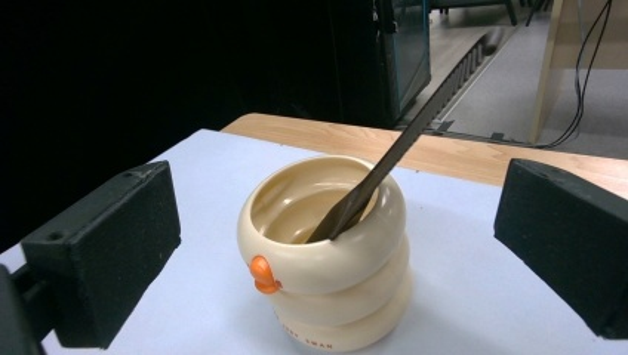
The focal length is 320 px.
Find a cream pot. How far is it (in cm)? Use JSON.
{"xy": [326, 256], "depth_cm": 15.7}
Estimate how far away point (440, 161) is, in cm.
37.6
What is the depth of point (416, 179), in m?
0.33
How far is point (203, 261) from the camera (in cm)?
31.1
